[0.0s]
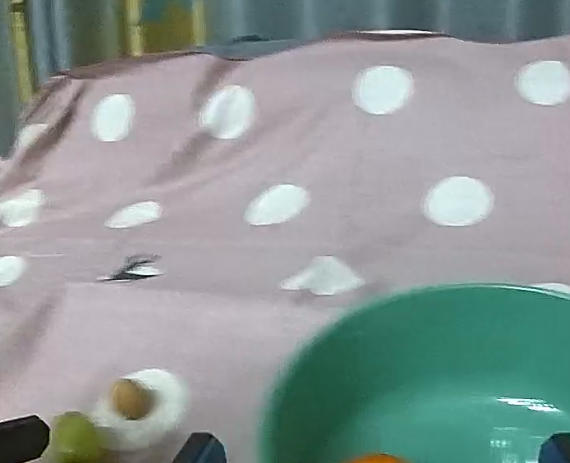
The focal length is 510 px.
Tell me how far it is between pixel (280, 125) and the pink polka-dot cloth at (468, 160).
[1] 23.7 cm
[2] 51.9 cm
1
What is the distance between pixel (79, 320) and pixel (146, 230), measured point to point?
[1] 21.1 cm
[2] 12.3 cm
1
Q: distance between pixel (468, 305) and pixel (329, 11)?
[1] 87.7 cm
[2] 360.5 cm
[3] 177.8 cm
1
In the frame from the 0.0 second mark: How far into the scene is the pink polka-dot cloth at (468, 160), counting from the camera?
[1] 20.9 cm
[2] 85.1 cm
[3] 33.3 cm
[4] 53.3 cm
4
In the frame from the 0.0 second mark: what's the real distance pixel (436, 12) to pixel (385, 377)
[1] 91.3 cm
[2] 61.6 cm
1
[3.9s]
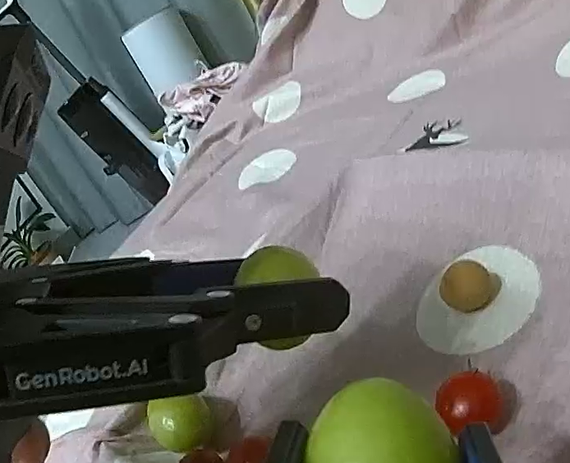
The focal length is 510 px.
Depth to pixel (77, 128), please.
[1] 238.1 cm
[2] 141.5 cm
2
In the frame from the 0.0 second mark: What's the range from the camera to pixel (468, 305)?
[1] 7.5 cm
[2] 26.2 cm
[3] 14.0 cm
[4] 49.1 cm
2
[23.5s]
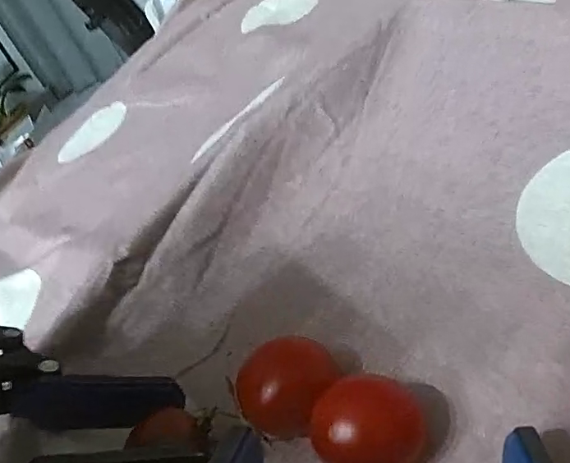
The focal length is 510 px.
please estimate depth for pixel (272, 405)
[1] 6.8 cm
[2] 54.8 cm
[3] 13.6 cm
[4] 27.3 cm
3
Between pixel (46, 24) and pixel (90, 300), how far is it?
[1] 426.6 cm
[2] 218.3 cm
2
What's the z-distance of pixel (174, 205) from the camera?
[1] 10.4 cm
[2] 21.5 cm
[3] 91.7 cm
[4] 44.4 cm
2
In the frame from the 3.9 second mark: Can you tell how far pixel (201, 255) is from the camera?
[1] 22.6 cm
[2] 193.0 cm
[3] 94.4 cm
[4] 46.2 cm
4
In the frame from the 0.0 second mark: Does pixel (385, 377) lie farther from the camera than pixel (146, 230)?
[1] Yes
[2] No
2
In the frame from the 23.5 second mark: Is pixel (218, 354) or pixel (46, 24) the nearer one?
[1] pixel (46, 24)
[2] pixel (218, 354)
2
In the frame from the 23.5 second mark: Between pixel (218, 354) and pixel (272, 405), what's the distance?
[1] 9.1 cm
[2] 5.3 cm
2
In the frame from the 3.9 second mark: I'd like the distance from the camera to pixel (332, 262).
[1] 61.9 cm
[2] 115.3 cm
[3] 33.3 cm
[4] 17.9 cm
3
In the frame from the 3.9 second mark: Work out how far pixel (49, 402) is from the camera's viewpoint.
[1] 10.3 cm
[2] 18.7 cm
1
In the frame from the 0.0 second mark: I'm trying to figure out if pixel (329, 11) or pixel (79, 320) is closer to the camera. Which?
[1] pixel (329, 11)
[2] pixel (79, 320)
2
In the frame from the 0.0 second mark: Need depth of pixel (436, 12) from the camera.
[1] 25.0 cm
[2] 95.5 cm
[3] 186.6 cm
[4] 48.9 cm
2
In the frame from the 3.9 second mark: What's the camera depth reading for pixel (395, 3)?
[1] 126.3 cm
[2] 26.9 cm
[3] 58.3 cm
3
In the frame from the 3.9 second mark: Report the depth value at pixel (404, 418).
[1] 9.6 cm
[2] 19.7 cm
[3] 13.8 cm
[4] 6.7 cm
1
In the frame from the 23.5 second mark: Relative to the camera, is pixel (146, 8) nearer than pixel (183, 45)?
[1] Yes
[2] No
2
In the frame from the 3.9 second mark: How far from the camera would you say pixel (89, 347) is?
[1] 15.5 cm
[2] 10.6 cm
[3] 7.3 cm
2
